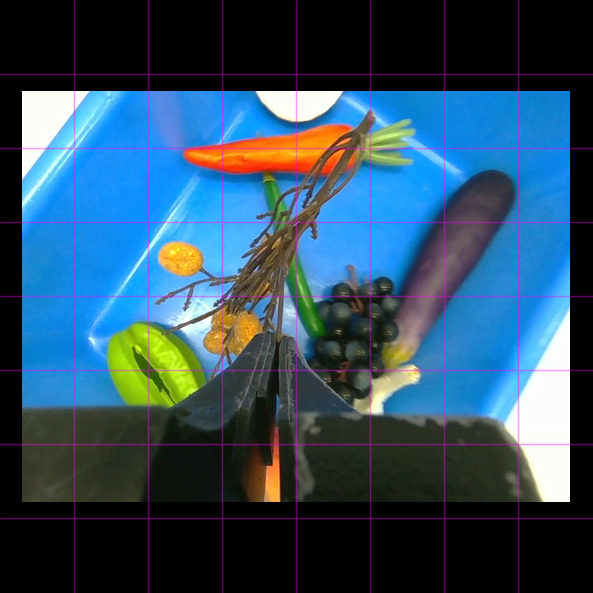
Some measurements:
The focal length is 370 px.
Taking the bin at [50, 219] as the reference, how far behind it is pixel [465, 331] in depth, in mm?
62 mm

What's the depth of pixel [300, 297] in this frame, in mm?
318 mm

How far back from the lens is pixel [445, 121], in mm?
320 mm

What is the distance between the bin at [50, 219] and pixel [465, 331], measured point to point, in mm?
285 mm

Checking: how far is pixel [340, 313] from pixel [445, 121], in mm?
191 mm

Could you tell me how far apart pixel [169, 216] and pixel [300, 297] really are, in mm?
137 mm

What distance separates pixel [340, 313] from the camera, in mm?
290 mm

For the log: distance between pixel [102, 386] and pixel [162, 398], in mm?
52 mm

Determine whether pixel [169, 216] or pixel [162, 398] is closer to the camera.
Pixel [162, 398]

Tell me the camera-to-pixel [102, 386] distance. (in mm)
283 mm

